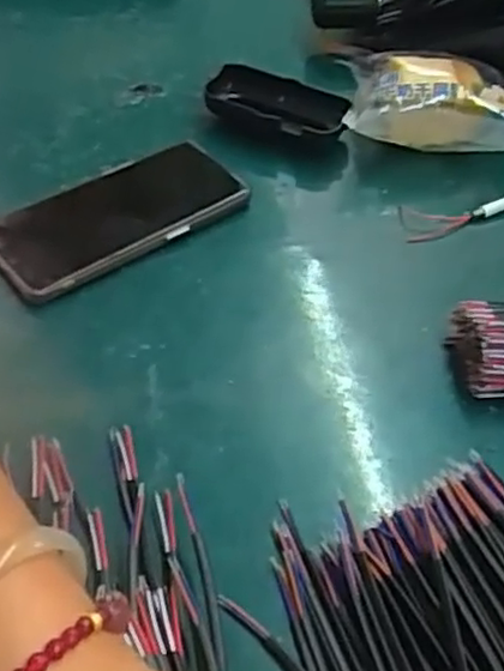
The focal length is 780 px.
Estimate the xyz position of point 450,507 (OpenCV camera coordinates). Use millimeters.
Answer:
(92, 79, 360)

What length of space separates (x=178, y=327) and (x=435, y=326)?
15.1 cm

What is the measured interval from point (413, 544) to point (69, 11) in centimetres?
57.1

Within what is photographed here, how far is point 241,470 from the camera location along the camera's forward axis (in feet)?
1.279

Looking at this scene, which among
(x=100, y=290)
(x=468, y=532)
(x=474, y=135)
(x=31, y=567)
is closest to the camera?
(x=31, y=567)

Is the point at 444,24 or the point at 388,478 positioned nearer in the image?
the point at 388,478

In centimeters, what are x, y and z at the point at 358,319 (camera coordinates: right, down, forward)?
(6.2, -1.0, 45.3)

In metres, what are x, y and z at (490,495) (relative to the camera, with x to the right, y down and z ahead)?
(0.114, 0.076, 0.372)

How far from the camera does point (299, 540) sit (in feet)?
1.197

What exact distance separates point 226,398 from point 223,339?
41 mm

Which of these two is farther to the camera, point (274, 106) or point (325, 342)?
point (274, 106)

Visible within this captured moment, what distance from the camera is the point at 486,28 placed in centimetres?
57.6

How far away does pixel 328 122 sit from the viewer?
0.552 metres

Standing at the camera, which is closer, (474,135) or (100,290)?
(100,290)

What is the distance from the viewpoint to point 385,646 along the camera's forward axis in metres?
0.332

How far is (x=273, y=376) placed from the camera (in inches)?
16.86

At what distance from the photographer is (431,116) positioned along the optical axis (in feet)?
1.726

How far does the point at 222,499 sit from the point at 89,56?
1.369 feet

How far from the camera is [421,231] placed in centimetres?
51.5

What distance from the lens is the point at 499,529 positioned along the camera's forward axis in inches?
14.12

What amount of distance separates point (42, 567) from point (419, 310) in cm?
27.7

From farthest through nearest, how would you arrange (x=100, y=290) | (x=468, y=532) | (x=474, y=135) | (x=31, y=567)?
(x=474, y=135), (x=100, y=290), (x=468, y=532), (x=31, y=567)

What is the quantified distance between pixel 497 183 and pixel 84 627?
400 millimetres
